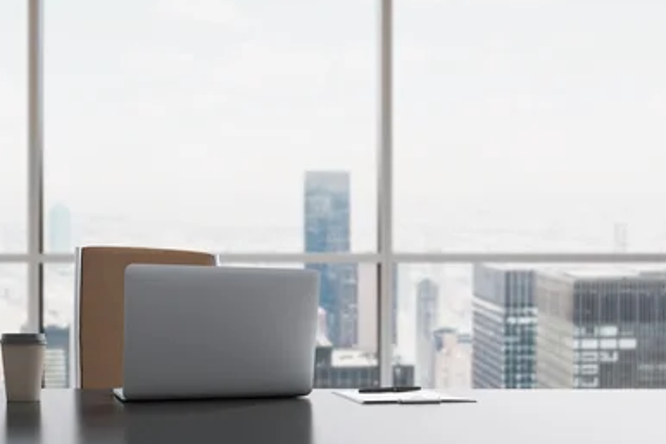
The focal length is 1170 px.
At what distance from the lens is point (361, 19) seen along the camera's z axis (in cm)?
496

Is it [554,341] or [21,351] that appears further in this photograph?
[554,341]

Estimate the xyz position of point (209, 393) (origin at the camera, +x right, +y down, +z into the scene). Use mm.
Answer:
(-256, 355, 2445)

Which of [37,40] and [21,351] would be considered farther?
[37,40]

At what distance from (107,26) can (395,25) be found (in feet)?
3.95

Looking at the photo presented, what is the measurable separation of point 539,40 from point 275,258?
4.78ft

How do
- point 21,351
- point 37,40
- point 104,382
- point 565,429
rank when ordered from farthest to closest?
point 37,40
point 104,382
point 21,351
point 565,429

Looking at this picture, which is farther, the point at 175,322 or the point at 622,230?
the point at 622,230

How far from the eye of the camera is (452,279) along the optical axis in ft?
16.2

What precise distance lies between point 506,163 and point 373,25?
0.81m

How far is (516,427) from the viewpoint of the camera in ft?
6.56

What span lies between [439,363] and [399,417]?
281cm

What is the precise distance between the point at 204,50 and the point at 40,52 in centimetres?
67

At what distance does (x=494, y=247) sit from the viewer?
4947 millimetres

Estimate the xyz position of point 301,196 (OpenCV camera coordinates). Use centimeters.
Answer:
(-13, -11, 495)

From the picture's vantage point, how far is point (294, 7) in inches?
196

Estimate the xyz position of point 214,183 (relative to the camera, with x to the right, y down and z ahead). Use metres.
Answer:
(-0.50, -0.16, 4.95)

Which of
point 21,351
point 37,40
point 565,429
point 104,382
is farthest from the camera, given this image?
point 37,40

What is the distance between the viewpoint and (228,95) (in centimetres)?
496

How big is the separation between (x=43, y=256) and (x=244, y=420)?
2957mm

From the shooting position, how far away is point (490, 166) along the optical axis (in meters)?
4.96

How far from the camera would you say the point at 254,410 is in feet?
7.42

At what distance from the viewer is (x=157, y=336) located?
7.90 ft
